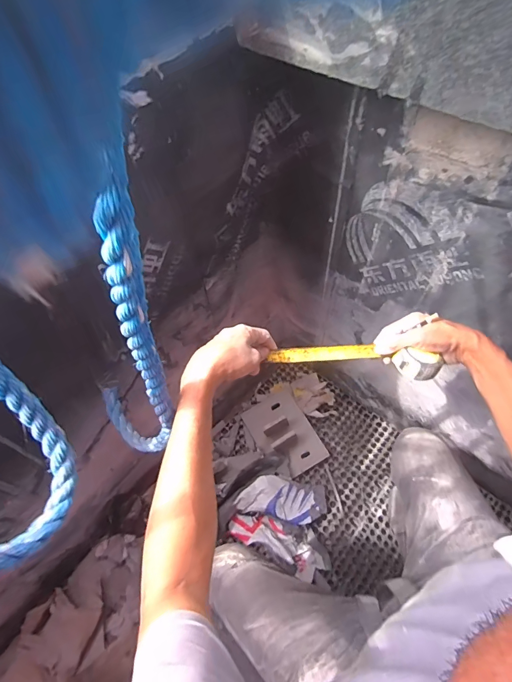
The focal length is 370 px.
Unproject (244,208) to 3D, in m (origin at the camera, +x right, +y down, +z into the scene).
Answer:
(-0.026, -0.309, 0.870)

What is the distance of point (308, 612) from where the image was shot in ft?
1.921

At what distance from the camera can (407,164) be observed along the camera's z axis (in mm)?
633

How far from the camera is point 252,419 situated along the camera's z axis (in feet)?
4.089

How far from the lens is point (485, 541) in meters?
0.581

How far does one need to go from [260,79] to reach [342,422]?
3.249 feet

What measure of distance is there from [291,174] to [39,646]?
1.321 meters

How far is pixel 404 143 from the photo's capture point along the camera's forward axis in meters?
0.610

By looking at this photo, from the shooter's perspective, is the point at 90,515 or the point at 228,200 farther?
the point at 90,515

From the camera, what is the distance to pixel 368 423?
126.1 centimetres

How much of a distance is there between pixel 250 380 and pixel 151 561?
95.6 centimetres

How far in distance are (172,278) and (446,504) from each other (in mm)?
689

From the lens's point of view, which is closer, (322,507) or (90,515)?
(90,515)

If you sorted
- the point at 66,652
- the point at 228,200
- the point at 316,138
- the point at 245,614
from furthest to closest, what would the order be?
the point at 66,652 → the point at 228,200 → the point at 316,138 → the point at 245,614

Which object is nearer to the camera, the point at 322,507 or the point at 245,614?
the point at 245,614

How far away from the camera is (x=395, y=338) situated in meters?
0.596

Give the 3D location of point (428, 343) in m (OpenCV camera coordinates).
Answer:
(0.260, 0.003, 0.562)

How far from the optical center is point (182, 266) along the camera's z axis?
833mm

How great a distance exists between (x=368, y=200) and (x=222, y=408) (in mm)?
827

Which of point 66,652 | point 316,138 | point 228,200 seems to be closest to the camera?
point 316,138

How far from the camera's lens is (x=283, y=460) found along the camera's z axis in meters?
1.164

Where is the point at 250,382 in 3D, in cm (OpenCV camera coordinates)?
(-2.0, 14.9, 132.6)

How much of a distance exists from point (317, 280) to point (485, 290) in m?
0.420
